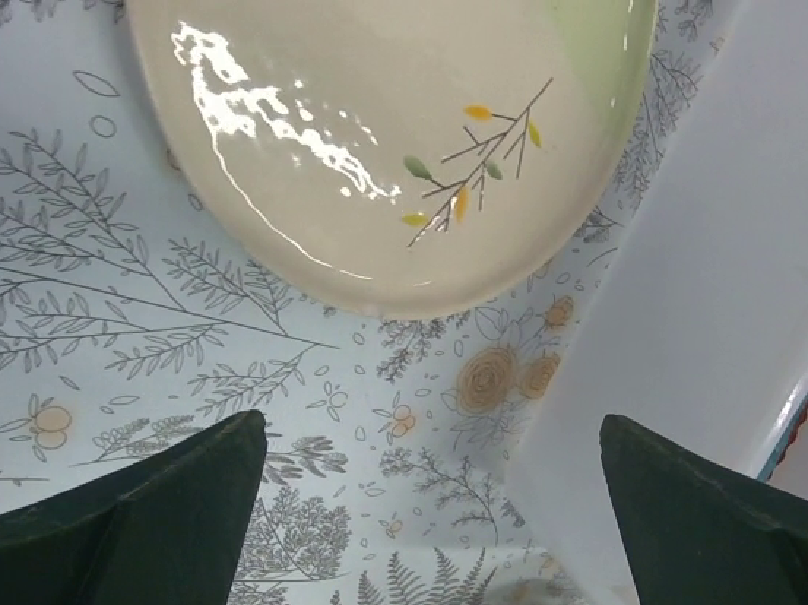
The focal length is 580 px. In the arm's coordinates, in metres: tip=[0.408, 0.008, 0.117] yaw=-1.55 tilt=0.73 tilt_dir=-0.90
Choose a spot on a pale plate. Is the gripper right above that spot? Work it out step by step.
Pale plate: at (405, 154)
Spot straight below the gripper: (286, 308)
Offset right in the image ≈ 0.053 m
Offset up in the image ≈ 0.054 m
Image right, in the arm's axes = (cos(yaw), sin(yaw)) = (cos(-1.55), sin(-1.55)) = (0.021, -1.000)
Image up, in the arm's axes = (-sin(yaw), cos(yaw)) = (1.000, 0.021)
Move = offset right * image right + offset up * image up = 0.053 * (0.021, -1.000) + 0.054 * (1.000, 0.021) = (0.055, -0.052) m
New position = tip + move = (0.408, 0.008) + (0.055, -0.052) = (0.463, -0.044) m
Length of the move = sqrt(0.055^2 + (-0.052)^2) = 0.076 m
Lined up (within 0.02 m)? 0.076 >= 0.02, so no
